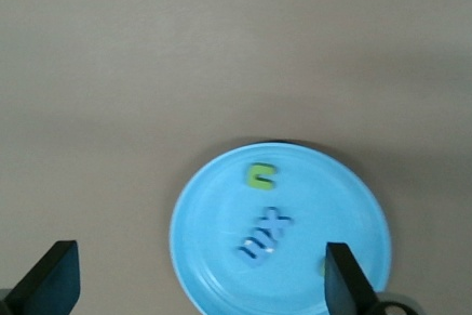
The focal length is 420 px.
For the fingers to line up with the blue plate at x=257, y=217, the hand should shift 3.8 cm to the right.
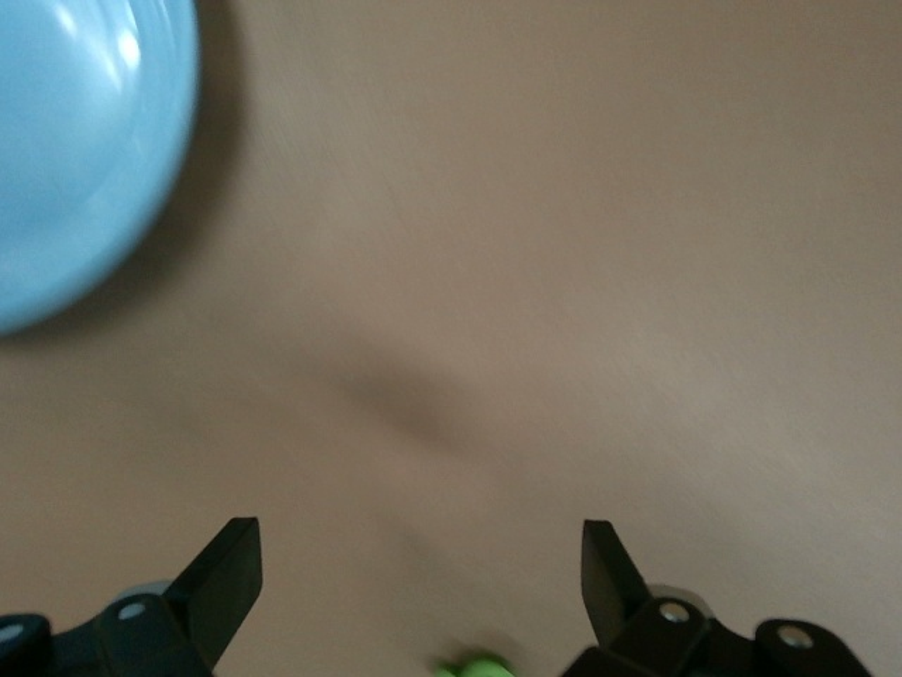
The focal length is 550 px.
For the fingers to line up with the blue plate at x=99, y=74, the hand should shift 12.0 cm to the left.
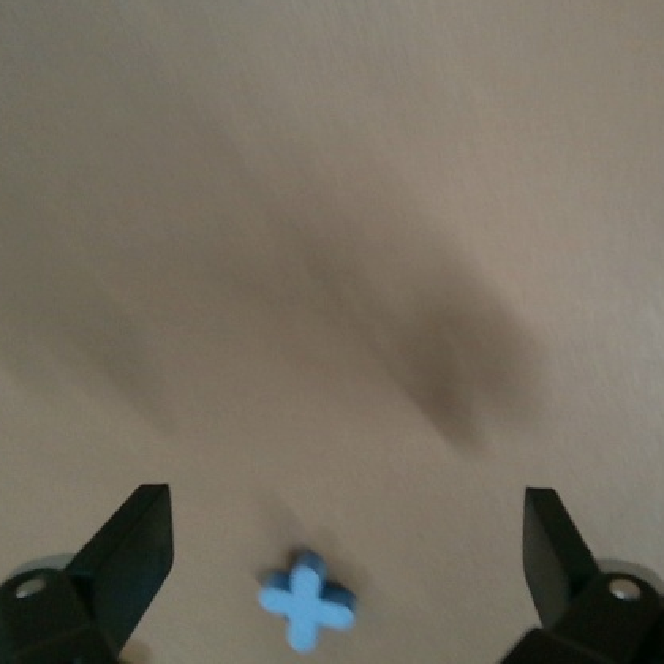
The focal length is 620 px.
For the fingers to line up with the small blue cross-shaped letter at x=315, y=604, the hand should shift 1.2 cm to the left.
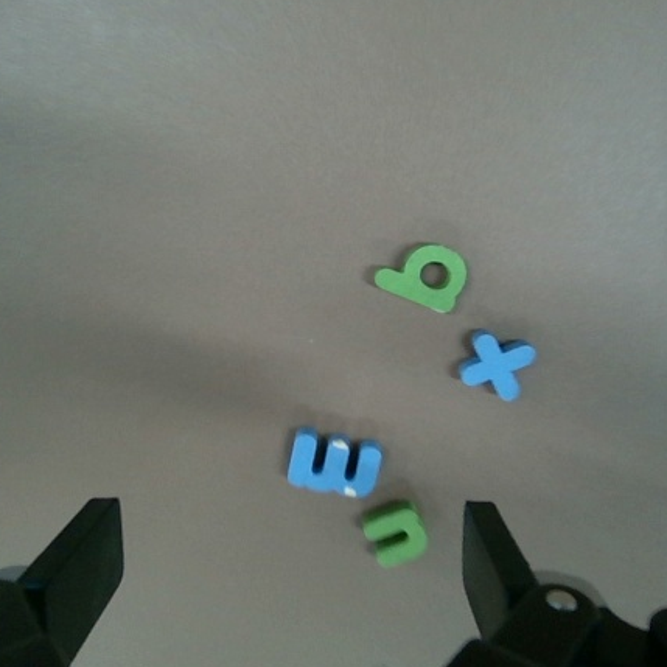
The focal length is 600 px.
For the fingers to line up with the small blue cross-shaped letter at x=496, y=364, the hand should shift 7.6 cm to the right.
